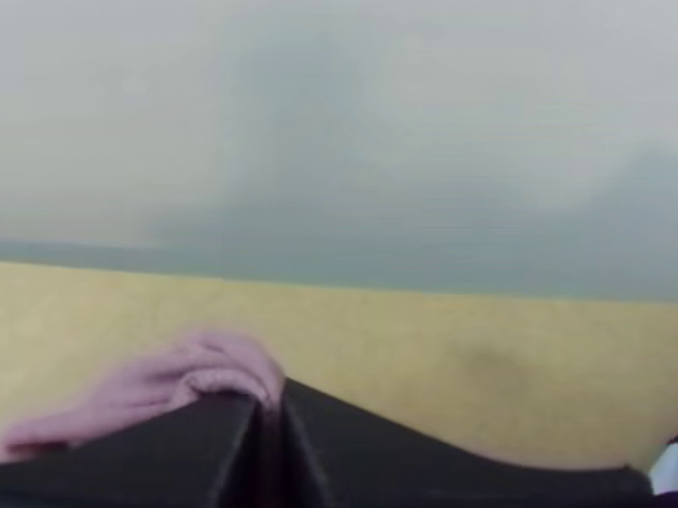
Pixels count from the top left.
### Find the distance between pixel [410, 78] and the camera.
24.2 cm

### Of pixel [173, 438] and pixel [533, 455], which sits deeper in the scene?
pixel [533, 455]

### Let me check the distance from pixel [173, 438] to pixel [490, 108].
23.4 cm

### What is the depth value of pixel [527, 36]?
23.0 cm

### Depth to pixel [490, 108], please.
25.4 cm

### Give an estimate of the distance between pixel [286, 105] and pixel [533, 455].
19.2 cm

